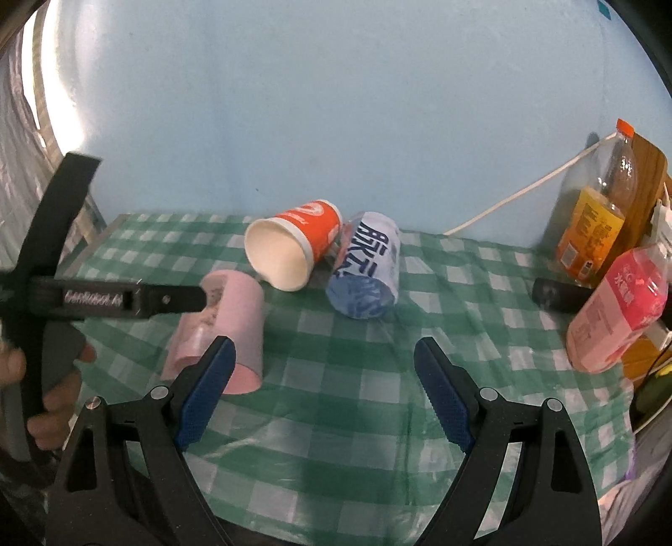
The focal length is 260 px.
Input: Ignore everything else; how wide is the plastic bottle at x=362, y=287 in mm? Leave out the unit.
Output: 62
Input: Actual length of the plastic bottle at x=362, y=287, please. In mm, please. Leave out the unit.
Output: 115
Input: Please identify which of the plastic bottle at x=362, y=287 and the orange paper cup is nearest the camera.
Output: plastic bottle
